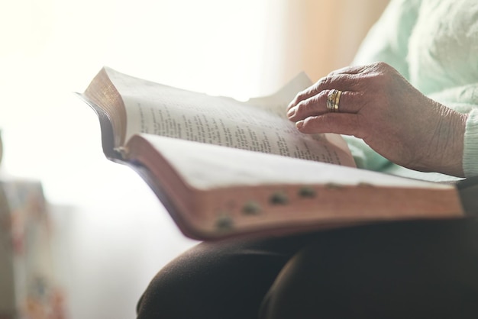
The vector from pixel (363, 234) to the open book at (248, 162) has a length of 10.1cm.
A straight line from pixel (376, 115) to pixel (154, 117) would be 20.0cm long.
The camera sees pixel (187, 131) at a depth of 65.7cm.
The open book sits 51.3cm from the camera.
Of pixel (363, 234) and pixel (376, 115), the one farther from the camera is pixel (376, 115).
Pixel (154, 117) sits 65.1cm from the camera.
